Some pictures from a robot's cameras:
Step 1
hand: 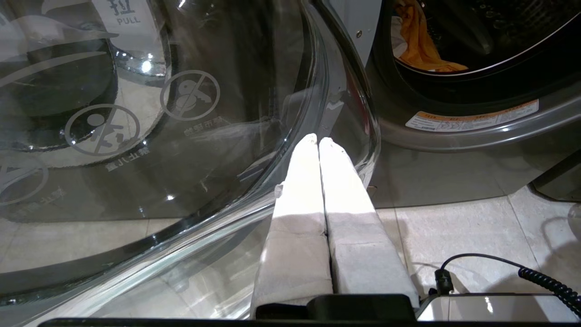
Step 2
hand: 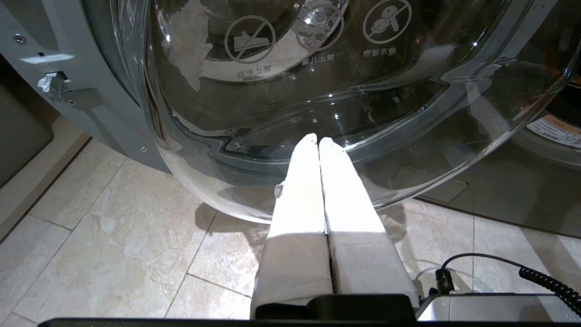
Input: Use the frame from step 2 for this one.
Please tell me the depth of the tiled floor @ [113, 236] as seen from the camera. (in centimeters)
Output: 70 centimetres, roughly.
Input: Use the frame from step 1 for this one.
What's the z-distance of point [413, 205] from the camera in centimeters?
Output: I'd estimate 83 centimetres.
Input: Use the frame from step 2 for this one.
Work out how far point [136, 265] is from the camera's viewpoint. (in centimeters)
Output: Somewhere near 67 centimetres.
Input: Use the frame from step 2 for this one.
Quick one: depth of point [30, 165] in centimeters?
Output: The depth is 76 centimetres.
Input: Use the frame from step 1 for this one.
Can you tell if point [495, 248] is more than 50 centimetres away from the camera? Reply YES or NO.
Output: YES.
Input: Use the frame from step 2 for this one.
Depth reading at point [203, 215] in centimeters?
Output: Roughly 73 centimetres from the viewpoint.
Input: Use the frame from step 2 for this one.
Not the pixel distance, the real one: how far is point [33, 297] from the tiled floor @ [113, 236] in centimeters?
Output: Around 19 centimetres, point to point.
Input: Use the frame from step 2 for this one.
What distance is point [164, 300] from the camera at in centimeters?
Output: The depth is 63 centimetres.
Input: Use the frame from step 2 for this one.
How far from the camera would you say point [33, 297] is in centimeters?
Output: The camera is 64 centimetres from point [33, 297].
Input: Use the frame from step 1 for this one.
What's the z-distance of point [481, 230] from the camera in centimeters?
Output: Its depth is about 82 centimetres.
